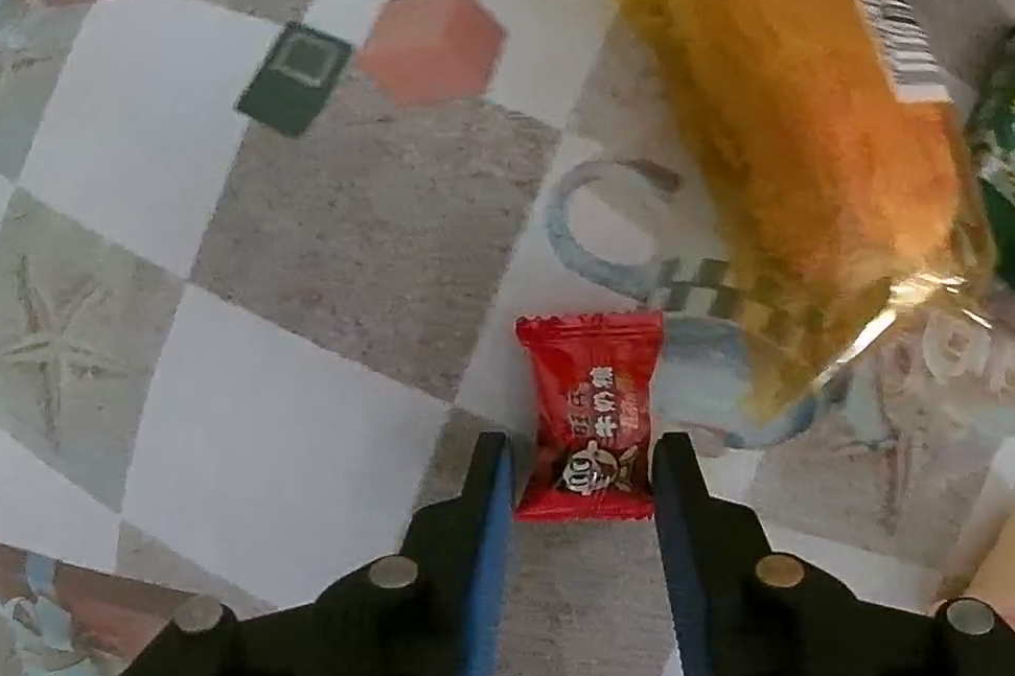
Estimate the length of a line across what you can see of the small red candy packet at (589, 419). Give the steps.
Physical size ~ 4.0 cm
Opposite edges: (589, 313), (589, 518)
Apparent size = 518 - 313 = 205 px
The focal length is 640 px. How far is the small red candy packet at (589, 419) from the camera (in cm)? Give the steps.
Distance from the camera = focal length * physical size / apparent size = 640 * 4.0 / 205 = 12.5 cm
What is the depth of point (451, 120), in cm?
13.1
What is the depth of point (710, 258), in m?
0.135
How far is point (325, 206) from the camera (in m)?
0.128
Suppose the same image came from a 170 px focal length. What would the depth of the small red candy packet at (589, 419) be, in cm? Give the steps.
Distance from the camera = focal length * physical size / apparent size = 170 * 4.0 / 205 = 3.3 cm
